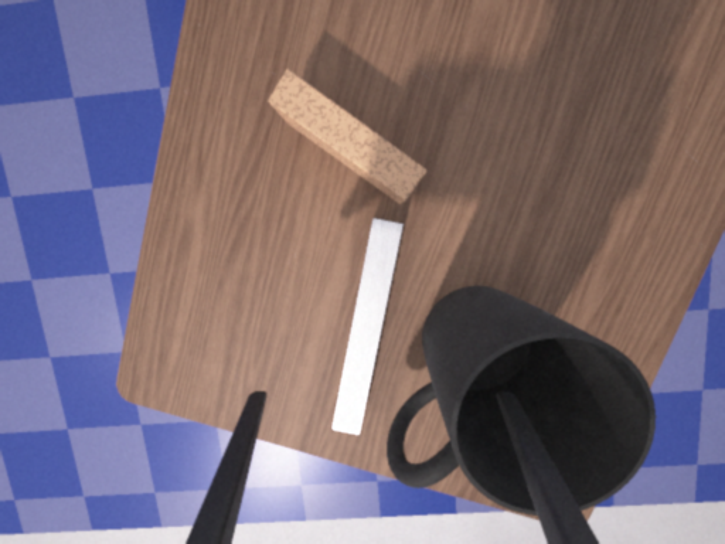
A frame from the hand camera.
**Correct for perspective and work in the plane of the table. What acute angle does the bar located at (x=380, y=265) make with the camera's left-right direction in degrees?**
79

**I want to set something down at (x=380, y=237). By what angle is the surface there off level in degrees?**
0

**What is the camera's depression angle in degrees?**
81

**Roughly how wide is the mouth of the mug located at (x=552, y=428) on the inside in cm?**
7.3

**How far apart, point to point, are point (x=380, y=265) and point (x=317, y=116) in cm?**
8.8

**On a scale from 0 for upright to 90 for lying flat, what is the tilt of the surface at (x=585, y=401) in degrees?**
1

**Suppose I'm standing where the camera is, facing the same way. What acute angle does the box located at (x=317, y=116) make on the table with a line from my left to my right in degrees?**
35

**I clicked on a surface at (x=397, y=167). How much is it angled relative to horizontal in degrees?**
0

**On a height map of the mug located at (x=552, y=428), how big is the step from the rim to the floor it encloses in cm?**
9.4

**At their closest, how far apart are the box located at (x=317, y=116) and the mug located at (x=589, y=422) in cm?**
6.6

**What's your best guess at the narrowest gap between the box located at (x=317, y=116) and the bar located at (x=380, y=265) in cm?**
1.2

